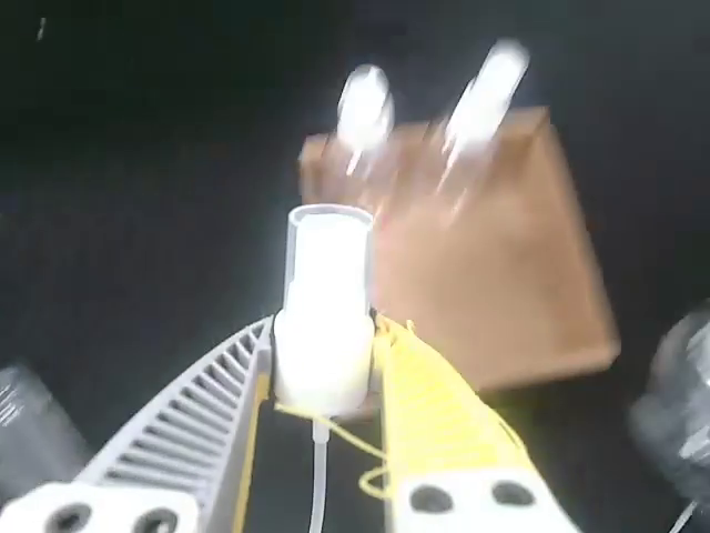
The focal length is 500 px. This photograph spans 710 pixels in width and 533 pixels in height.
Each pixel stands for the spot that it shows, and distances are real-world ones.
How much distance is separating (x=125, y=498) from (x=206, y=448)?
0.057 feet

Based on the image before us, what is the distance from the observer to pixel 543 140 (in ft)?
1.217

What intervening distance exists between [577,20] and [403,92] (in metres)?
0.187

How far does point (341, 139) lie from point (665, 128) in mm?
267

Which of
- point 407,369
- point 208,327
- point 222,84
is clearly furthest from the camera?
point 222,84

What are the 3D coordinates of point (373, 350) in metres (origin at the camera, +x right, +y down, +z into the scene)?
(0.008, 0.022, 0.125)

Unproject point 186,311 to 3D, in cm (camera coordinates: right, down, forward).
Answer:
(-10.1, 3.4, 33.1)

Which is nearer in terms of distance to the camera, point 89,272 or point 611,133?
point 89,272

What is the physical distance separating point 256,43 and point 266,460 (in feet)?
1.054

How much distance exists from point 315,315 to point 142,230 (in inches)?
10.70

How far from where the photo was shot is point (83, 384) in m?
0.311

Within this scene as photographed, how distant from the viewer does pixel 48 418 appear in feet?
0.995

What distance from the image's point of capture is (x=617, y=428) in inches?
12.71

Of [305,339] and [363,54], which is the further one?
[363,54]

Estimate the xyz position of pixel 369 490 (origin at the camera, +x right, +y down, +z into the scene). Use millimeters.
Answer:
(17, 136, 298)

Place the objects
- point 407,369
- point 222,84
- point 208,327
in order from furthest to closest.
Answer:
point 222,84, point 208,327, point 407,369

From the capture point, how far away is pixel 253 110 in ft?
1.292

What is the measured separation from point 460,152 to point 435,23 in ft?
0.449

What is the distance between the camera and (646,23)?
456mm

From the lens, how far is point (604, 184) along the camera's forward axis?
392 mm

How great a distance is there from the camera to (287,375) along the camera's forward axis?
12.1 cm

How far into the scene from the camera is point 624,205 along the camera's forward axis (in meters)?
0.385
